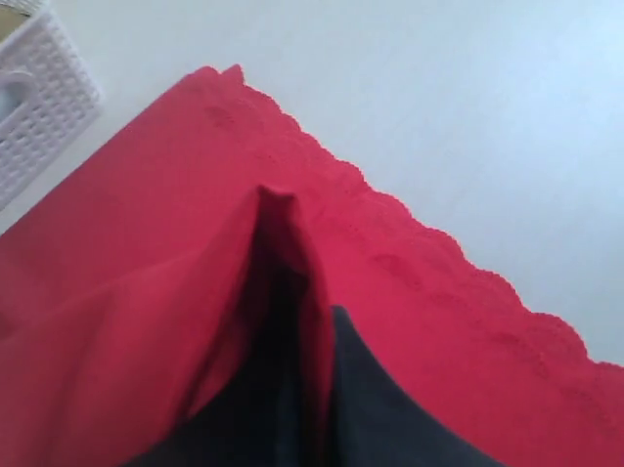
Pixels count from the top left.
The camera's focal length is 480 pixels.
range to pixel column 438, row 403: 0.25m
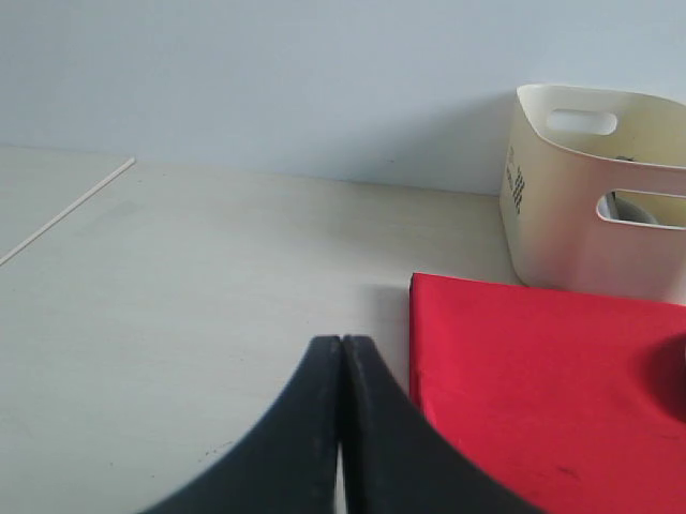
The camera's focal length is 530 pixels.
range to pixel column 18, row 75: 0.67m
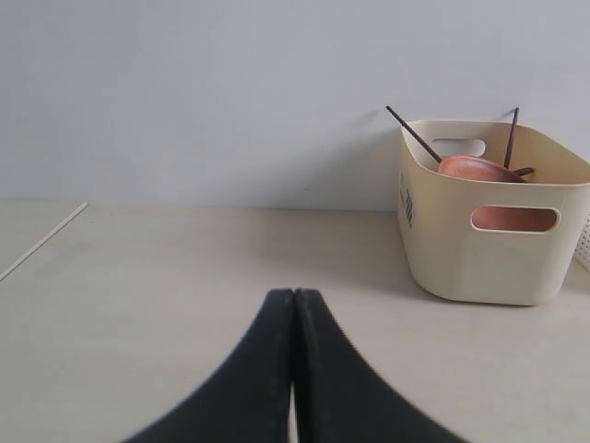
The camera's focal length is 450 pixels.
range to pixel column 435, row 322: 0.45m
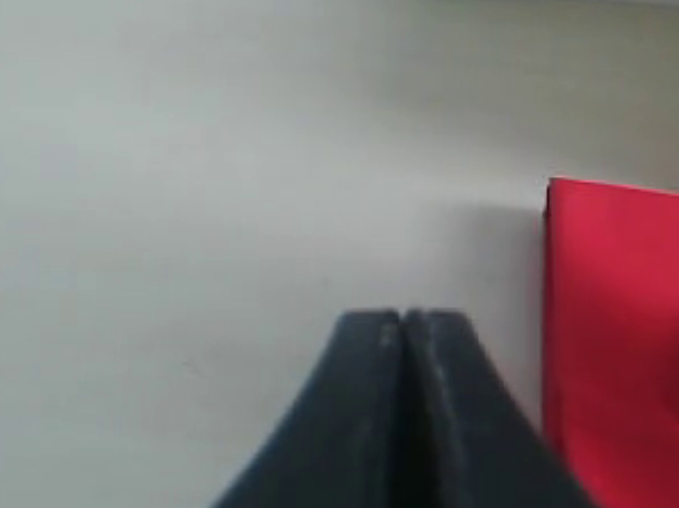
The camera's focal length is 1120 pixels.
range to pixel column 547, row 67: 0.60m
